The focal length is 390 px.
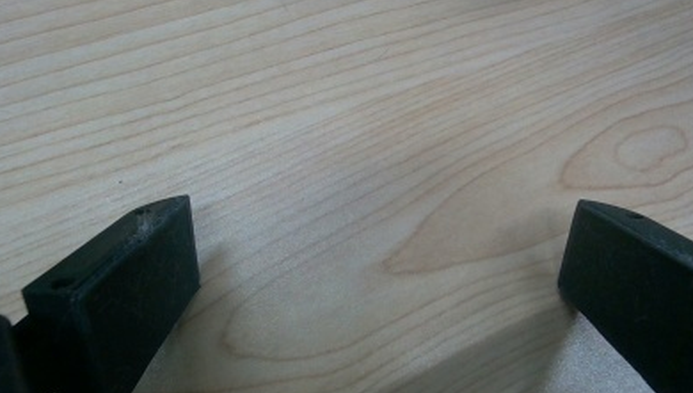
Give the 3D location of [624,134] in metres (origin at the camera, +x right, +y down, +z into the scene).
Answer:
(0.086, -0.019, 0.119)

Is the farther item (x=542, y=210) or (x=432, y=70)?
(x=432, y=70)

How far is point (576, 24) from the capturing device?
0.140 metres

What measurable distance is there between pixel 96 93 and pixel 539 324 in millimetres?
146

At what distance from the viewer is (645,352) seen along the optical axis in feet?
0.216

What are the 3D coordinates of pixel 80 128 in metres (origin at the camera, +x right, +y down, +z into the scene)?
(-0.082, -0.021, 0.117)

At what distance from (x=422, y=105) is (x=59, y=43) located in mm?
126

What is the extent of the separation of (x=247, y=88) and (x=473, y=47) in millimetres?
78

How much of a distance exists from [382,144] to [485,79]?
44 mm

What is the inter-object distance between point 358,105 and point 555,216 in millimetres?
66

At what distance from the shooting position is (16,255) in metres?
0.100

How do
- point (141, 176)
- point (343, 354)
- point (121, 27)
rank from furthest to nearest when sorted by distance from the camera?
point (121, 27)
point (141, 176)
point (343, 354)

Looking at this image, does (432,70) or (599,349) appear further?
(432,70)

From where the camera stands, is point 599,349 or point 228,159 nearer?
point 599,349

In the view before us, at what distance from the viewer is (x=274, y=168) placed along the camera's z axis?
112 mm

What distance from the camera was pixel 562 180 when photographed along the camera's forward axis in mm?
111

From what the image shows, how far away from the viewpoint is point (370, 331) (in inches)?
3.64

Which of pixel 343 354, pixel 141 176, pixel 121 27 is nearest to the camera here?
pixel 343 354

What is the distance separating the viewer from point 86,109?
0.395 feet

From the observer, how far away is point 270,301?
0.095 meters

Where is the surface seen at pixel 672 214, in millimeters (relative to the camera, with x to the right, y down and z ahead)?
(91, 5, 107)

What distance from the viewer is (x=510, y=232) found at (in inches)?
4.10

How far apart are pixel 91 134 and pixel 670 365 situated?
0.148m
